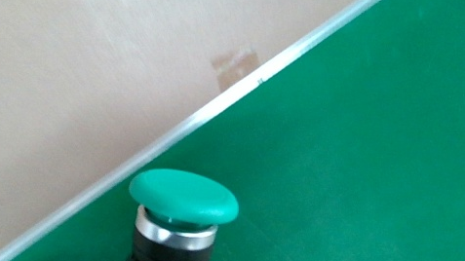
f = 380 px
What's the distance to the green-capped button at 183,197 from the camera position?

Approx. 12.6 centimeters.

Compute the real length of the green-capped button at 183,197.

Approx. 3.8 centimeters.

